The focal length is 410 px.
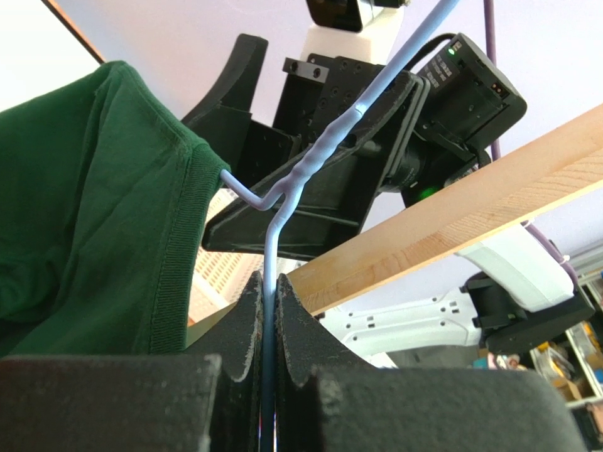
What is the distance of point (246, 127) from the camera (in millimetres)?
272

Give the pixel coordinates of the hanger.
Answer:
(306, 162)

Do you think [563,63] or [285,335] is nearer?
[285,335]

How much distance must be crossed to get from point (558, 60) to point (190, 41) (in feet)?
1.933

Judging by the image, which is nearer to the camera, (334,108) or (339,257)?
(339,257)

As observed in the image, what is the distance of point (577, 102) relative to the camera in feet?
2.082

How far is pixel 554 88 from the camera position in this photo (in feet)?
2.074

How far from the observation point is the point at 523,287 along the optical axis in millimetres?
447

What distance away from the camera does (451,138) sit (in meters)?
0.283

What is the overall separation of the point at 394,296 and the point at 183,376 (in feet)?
2.830

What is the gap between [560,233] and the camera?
0.734m

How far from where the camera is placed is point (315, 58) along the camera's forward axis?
0.252 meters

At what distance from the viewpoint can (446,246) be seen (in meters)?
0.178

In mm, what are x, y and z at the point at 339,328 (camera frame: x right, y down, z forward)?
(49, 135, 542)

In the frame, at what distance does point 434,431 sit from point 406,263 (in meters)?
0.160

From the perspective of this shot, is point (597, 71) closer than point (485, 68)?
No

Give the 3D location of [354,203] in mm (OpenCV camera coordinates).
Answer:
(27, -12, 216)

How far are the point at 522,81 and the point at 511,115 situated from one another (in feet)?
1.397
